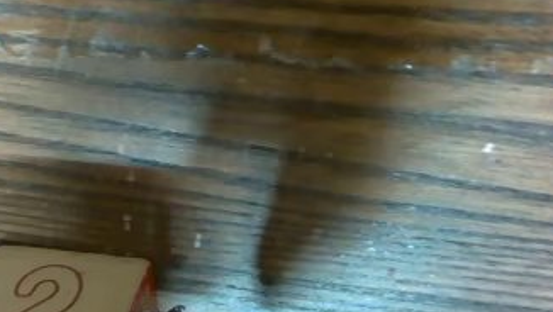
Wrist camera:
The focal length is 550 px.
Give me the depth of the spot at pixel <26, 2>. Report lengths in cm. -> 7.5 cm.
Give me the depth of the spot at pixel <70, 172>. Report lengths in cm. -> 9.0 cm.
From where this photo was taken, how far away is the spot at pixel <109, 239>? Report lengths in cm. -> 9.8 cm.
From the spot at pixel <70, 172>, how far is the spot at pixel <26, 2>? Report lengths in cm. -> 2.9 cm.
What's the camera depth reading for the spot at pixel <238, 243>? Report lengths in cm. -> 9.5 cm.
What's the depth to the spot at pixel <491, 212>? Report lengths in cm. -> 8.8 cm.
